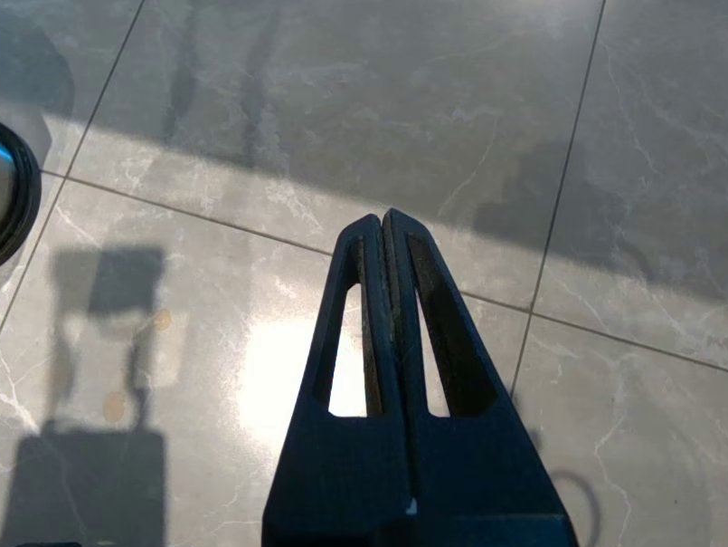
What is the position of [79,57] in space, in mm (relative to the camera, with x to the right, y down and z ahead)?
(-352, -267, 695)

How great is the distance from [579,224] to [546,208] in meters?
0.038

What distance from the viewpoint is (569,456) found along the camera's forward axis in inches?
23.46

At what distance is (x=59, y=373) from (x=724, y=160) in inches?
30.46

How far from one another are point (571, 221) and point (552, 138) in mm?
100

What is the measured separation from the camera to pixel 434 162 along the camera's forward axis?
0.664 metres

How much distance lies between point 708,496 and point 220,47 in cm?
72.3

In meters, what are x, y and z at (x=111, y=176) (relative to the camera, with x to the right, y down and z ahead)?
(-0.296, -0.114, 0.667)

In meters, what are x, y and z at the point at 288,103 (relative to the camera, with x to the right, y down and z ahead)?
(-0.089, -0.201, 0.682)

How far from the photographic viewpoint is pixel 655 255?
24.98 inches

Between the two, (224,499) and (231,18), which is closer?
(224,499)

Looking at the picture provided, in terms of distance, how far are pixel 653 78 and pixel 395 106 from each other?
0.983 feet

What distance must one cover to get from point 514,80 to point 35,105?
577 mm

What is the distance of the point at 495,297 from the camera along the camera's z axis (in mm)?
629

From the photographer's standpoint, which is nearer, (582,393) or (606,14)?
(582,393)

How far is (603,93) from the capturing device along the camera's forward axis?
2.212 ft

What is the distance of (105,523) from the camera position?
0.594 metres

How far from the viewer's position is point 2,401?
618mm

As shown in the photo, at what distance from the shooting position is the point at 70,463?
0.605 metres

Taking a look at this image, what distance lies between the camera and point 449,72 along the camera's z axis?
27.01 inches
